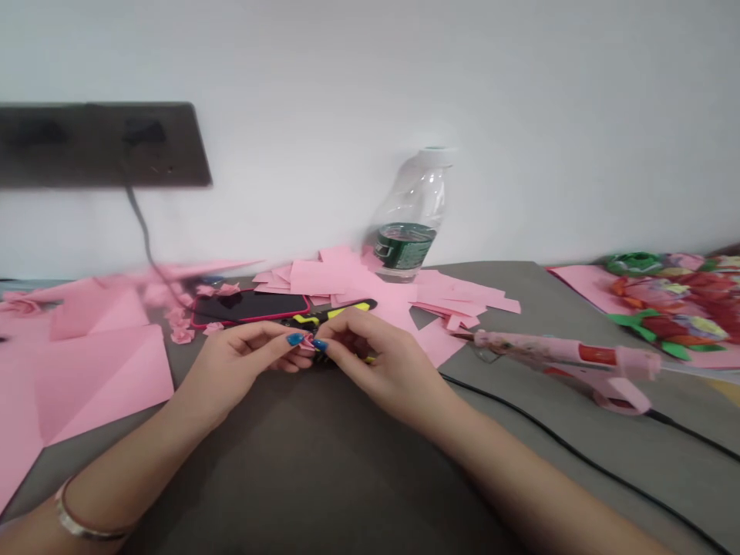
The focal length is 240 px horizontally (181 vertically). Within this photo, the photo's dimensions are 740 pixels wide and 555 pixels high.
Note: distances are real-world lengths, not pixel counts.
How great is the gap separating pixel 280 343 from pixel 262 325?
0.029m

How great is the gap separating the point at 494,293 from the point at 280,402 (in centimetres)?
33.0

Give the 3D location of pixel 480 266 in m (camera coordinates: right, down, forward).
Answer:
(0.161, -0.023, 0.468)

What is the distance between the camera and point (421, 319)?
33.8 centimetres

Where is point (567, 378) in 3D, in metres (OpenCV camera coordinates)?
(0.176, 0.130, 0.312)

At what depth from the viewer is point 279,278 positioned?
332mm

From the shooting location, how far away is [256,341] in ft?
0.660

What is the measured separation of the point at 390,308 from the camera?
0.340 metres

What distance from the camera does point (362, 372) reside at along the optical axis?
18.8 centimetres

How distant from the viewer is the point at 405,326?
12.78 inches

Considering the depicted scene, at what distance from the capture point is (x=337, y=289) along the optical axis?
334 mm

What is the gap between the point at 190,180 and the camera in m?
0.197

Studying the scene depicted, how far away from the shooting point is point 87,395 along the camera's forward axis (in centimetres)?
14.6

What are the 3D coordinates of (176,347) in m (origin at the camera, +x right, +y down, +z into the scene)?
(-0.203, 0.104, 0.209)
